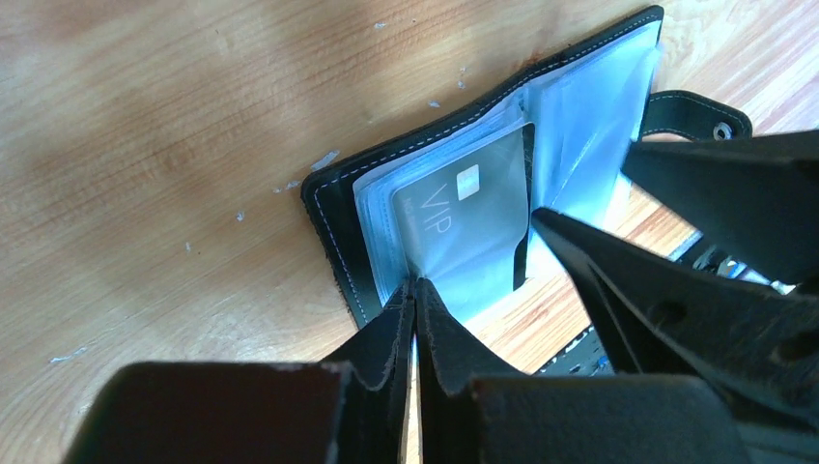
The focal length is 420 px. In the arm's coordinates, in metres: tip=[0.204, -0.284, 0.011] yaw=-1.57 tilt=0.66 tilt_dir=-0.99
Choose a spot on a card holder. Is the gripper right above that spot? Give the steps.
Card holder: at (576, 96)
Spot straight below the gripper: (401, 273)
Error right in the image ≈ 0.069 m
Error up in the image ≈ 0.058 m
Image right, in the arm's axes = (cos(yaw), sin(yaw)) = (cos(-1.57), sin(-1.57)) = (0.001, -1.000)
Image up, in the arm's axes = (-sin(yaw), cos(yaw)) = (1.000, 0.001)
Move = error right · image right + error up · image up = 0.069 · (0.001, -1.000) + 0.058 · (1.000, 0.001) = (0.058, -0.069) m
New position = tip + move = (0.204, -0.284) + (0.058, -0.069) = (0.262, -0.353) m
Length of the move = √(0.058² + (-0.069)²) = 0.090 m
Lined up (within 0.02 m)? 0.090 ≥ 0.02, so no
